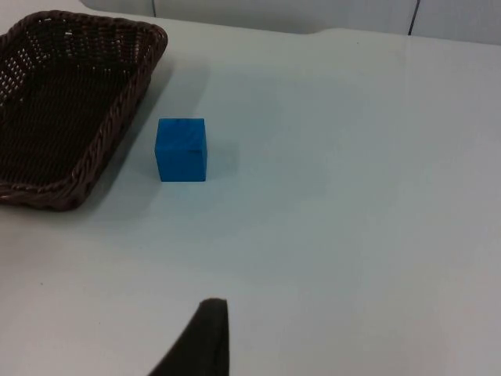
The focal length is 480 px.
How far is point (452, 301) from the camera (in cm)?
41.6
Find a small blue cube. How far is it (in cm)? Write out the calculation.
Position in the image: (182, 144)
Edge pixels: (181, 119), (181, 181)
Span in the image = 181 − 119 = 62 px
Real span ≈ 6.4 cm
Depth = focal length × real span ÷ span in the image = 480 × 6.4 ÷ 62 = 49.5 cm
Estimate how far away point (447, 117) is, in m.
0.575
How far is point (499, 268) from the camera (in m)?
0.440
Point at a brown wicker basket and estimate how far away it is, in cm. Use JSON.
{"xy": [75, 70], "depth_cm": 59.3}
